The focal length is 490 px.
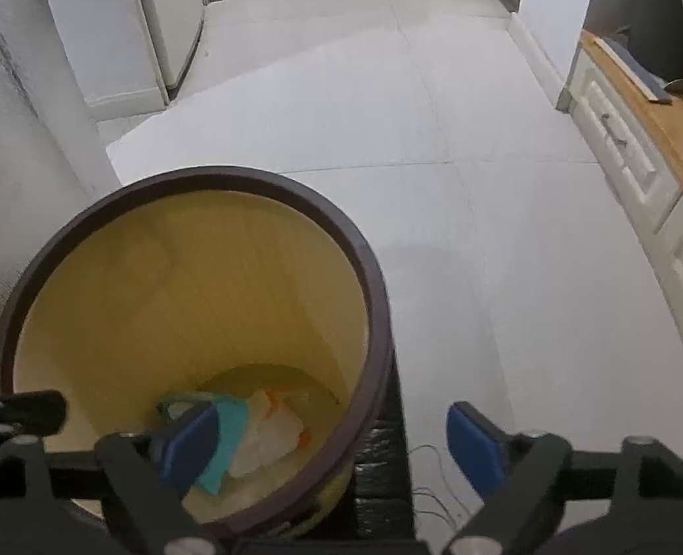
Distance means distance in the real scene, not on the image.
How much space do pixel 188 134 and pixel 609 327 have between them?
1.058m

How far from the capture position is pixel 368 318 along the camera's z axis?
0.264m

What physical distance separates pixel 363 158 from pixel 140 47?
0.635 m

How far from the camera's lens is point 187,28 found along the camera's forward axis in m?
1.307

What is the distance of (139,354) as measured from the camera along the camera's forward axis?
413 mm

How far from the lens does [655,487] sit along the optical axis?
7.2 centimetres

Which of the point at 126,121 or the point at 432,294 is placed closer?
the point at 432,294

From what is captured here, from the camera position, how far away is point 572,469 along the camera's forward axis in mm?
80

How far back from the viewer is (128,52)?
1.066 m

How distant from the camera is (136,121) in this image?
1210mm

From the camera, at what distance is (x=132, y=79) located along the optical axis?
1.134 m

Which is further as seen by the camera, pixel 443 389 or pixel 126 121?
pixel 126 121

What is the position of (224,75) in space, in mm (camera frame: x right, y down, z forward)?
(-336, -587, 1309)

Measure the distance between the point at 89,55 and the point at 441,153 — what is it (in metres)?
0.926

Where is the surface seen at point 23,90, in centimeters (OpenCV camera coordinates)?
(-32.0, -19.1, 39.2)

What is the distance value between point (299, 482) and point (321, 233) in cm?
16.1

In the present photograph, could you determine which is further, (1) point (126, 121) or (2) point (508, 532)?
(1) point (126, 121)

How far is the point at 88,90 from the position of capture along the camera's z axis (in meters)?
1.137

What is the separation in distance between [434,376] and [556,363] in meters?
0.225

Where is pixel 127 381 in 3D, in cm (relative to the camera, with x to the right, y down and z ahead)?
(-19.2, 9.3, 40.4)

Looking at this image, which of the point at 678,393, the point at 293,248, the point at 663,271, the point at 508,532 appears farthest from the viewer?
the point at 663,271

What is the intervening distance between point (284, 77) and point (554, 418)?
1094 mm

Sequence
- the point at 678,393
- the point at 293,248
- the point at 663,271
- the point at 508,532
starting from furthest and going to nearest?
the point at 663,271 > the point at 678,393 > the point at 293,248 > the point at 508,532
